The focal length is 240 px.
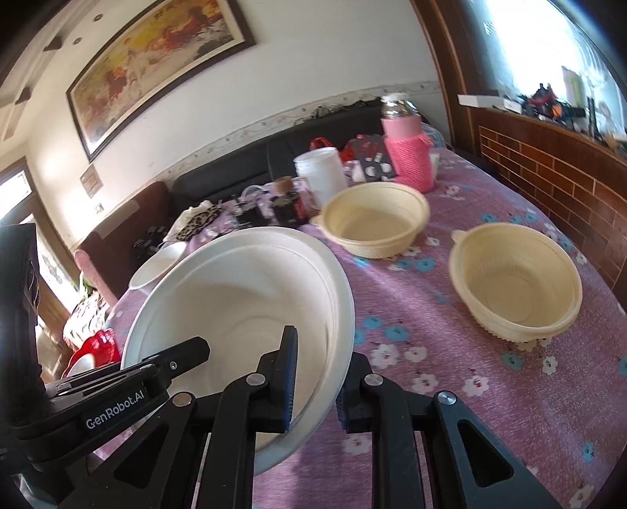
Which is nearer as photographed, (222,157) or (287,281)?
(287,281)

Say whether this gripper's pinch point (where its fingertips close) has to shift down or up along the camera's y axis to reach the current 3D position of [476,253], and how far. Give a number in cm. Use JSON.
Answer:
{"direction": "up", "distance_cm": 5.5}

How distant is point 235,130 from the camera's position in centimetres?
148.0

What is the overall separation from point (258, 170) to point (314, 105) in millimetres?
614

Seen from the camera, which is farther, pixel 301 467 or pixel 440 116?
pixel 440 116

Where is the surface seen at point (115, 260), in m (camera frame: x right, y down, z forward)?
(-1.188, -0.061, 1.119)

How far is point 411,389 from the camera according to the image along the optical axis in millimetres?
165

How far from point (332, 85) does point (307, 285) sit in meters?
1.71

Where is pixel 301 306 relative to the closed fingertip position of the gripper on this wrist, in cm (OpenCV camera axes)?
(-0.6, -1.4, 2.2)

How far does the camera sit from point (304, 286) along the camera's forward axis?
14.4cm

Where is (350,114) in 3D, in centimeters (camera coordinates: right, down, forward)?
(25.3, -95.6, 123.5)

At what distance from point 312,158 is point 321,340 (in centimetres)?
36.4

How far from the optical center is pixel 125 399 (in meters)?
0.06

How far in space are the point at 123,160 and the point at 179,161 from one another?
25.74 inches

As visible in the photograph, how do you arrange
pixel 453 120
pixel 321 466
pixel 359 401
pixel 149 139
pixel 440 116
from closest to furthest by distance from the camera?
pixel 359 401
pixel 321 466
pixel 453 120
pixel 440 116
pixel 149 139

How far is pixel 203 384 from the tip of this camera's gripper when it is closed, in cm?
9.0

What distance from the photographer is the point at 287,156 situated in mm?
1365

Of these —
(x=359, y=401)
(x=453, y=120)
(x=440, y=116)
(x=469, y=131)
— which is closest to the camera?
(x=359, y=401)

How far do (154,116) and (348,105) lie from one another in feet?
4.92

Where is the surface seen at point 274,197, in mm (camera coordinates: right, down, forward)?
(-67, -140, 448)

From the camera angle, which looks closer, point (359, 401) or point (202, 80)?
point (359, 401)

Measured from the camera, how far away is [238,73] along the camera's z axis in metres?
1.20

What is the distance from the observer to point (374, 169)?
365 millimetres

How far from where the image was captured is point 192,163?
1616 millimetres

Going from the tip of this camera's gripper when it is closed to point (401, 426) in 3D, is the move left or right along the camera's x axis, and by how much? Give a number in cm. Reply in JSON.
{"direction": "right", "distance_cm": 2.4}

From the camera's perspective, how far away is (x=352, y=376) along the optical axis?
0.08m

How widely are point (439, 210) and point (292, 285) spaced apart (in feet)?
0.98
